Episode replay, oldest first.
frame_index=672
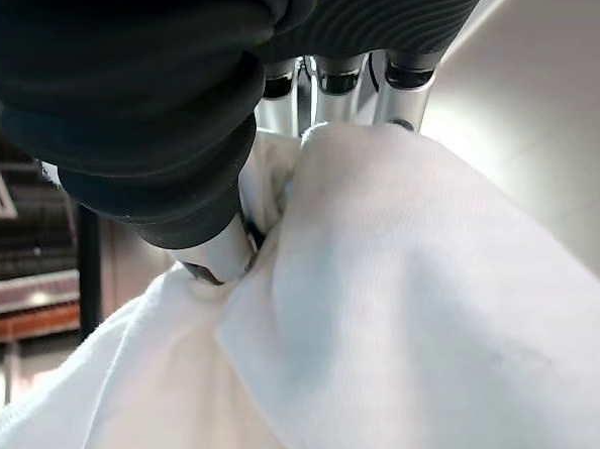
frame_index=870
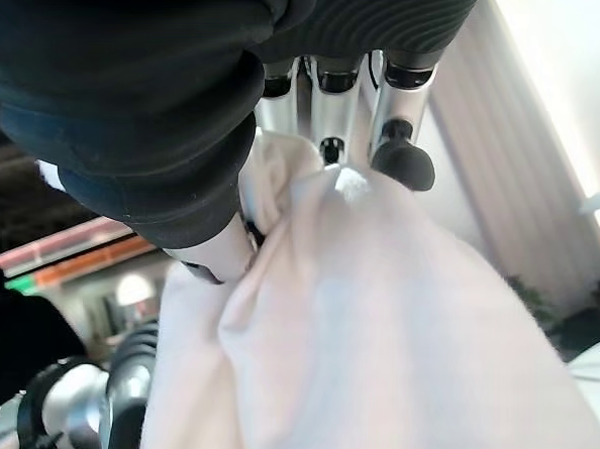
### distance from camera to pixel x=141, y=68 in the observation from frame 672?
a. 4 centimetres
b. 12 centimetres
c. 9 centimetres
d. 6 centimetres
a

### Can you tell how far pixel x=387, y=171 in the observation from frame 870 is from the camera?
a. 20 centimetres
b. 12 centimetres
b

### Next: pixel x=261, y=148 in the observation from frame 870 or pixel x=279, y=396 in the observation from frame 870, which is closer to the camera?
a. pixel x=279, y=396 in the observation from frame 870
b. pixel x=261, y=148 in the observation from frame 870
a

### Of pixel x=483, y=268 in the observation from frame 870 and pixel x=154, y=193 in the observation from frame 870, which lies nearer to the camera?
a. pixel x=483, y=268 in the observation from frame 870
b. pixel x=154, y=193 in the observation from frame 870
b

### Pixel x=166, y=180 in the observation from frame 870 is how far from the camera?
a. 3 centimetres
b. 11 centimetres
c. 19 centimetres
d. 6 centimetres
d

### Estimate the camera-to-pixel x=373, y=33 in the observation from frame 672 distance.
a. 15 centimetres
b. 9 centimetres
b

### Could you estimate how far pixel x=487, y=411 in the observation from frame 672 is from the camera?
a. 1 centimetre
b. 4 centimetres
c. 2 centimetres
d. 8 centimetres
d

